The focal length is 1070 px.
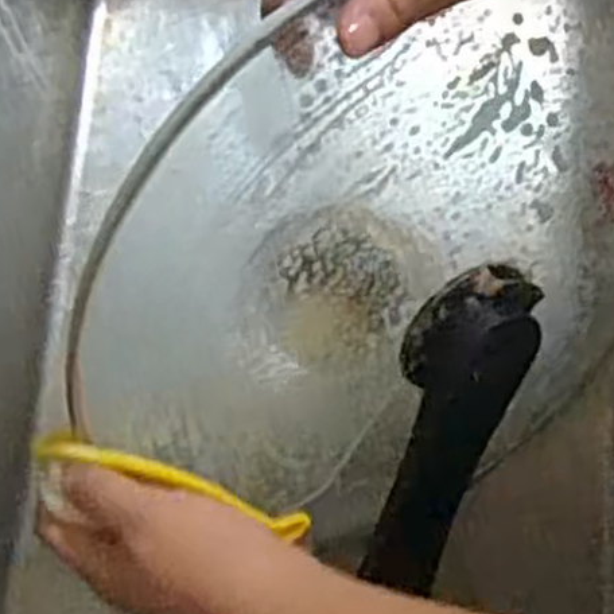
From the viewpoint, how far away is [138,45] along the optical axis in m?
0.656

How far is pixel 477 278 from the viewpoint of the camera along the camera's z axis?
0.441 m

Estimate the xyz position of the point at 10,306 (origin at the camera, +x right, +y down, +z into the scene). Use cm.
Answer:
(-17.2, -0.1, 61.5)

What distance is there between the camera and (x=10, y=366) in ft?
2.008

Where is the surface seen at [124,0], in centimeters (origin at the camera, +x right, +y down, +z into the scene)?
(-11.5, -19.3, 66.4)

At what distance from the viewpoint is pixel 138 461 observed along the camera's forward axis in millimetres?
429

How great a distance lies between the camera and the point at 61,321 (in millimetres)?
619

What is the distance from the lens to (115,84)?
25.47 inches

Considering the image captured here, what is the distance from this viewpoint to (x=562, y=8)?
408 millimetres

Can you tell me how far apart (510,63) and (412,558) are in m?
0.209

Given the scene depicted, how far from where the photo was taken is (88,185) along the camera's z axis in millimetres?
630

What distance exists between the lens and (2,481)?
1.965 ft

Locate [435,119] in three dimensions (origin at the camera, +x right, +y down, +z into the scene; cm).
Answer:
(4.7, -6.9, 39.4)
